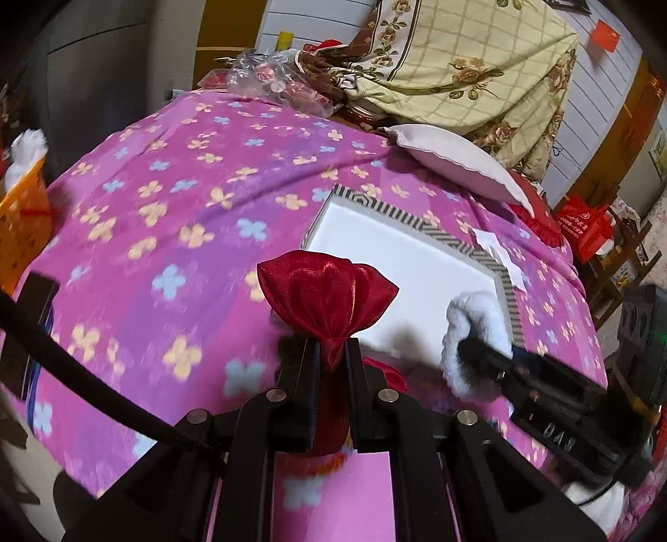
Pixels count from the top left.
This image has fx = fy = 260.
* **the spot at x=393, y=279 distance from viewpoint:** 33.1 centimeters
* **the spot at x=432, y=253 camera range:** 39.0 centimeters
* **the spot at x=443, y=175 distance from lens:** 56.5 centimeters
* **measured distance the spot at x=532, y=359 to the spot at x=443, y=175:** 54.2 centimeters
